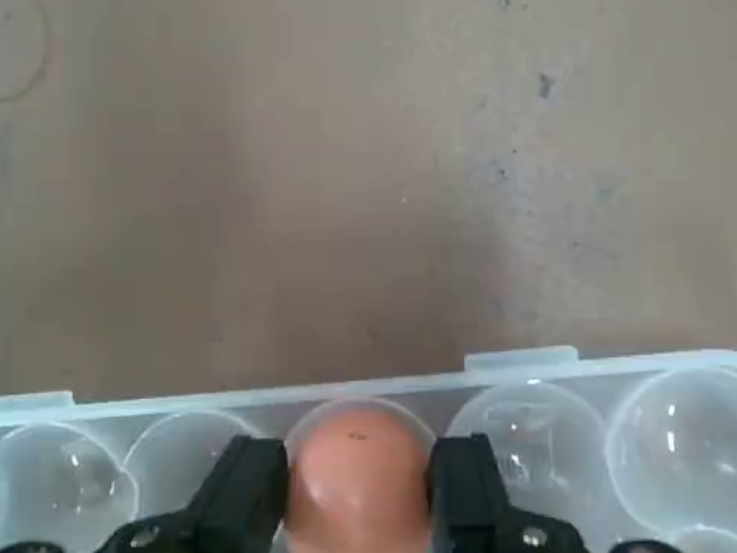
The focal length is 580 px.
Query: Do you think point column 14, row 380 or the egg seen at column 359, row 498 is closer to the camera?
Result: egg seen at column 359, row 498
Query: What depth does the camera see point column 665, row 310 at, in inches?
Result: 7.0
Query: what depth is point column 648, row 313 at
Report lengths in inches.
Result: 7.1
